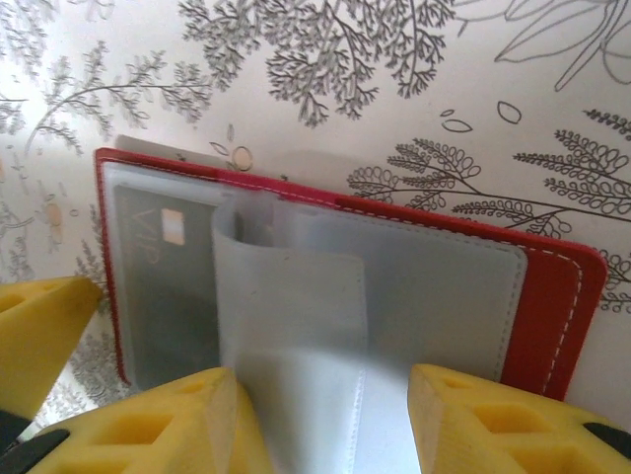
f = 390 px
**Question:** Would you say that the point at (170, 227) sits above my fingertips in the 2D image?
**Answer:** yes

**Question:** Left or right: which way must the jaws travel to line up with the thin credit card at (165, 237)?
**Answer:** left

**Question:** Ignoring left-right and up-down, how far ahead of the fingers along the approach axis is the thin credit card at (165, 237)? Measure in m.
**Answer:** ~0.050 m

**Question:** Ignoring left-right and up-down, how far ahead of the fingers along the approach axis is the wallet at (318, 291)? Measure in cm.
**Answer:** ~1.0 cm

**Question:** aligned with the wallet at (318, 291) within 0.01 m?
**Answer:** no

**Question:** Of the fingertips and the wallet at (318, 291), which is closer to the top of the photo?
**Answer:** the wallet at (318, 291)

